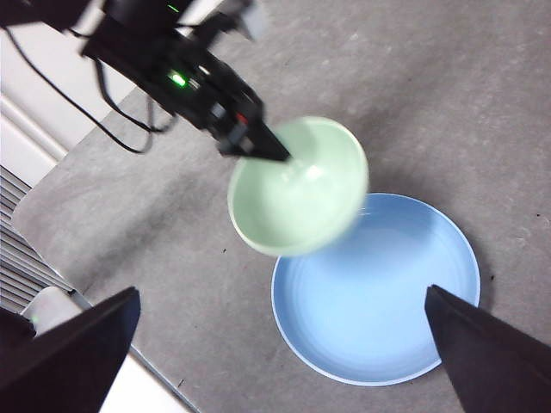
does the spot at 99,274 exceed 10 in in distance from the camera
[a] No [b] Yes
b
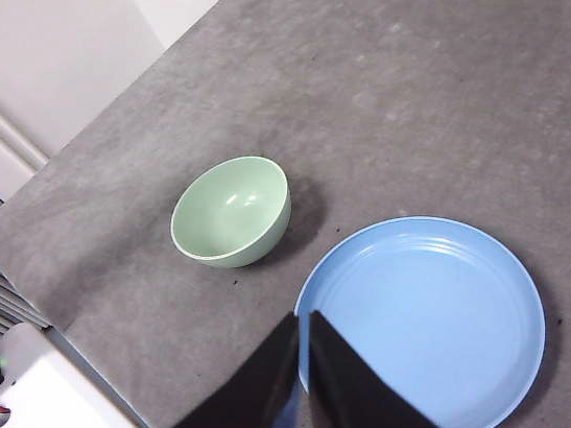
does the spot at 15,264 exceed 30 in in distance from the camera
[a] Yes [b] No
b
